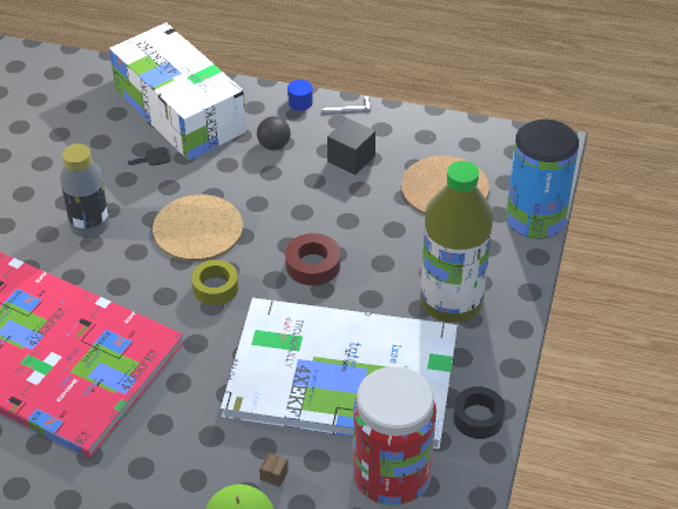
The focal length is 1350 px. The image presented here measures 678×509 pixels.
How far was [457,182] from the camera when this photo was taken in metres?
1.291

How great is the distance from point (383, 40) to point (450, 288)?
166.3 cm

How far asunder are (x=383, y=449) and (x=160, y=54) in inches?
25.27

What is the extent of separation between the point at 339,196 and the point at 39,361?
15.53 inches

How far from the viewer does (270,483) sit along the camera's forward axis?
1.272 meters

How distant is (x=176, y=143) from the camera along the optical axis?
158.6 cm

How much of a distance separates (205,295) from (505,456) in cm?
35.4

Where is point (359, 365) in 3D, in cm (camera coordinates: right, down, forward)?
(2.1, 11.0, 135.3)

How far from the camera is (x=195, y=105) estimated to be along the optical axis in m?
1.549

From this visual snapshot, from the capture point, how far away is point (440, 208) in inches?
51.93

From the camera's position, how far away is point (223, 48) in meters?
2.941

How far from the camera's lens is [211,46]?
116.06 inches

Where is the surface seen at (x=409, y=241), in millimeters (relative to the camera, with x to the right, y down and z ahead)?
(77, -14, 1491)

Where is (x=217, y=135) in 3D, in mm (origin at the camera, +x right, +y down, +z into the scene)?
(-142, -140, 1586)

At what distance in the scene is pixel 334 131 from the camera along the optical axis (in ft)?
5.105

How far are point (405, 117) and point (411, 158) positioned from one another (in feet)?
0.241

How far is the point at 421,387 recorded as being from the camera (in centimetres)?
119.7
